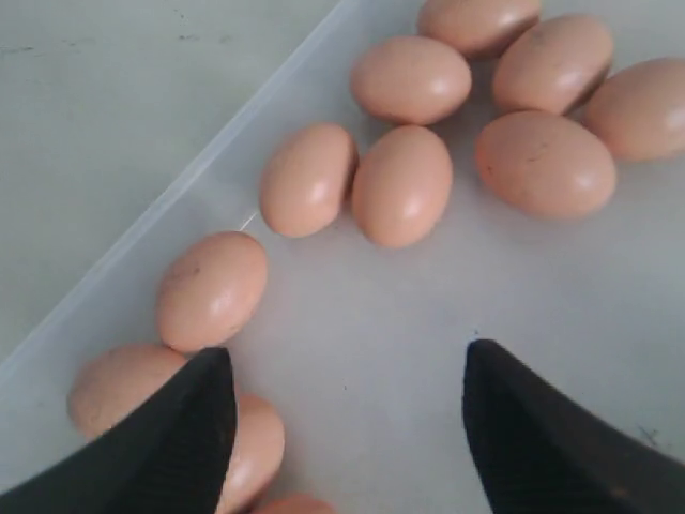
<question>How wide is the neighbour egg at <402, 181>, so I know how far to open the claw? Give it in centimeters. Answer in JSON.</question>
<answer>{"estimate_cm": 4.1}</answer>
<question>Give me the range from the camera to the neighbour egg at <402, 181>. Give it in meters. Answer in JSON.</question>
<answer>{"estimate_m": 0.221}</answer>
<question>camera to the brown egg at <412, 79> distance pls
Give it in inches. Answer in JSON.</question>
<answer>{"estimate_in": 9.5}</answer>
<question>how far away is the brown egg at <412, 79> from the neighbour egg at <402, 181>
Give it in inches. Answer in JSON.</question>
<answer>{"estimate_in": 2.1}</answer>
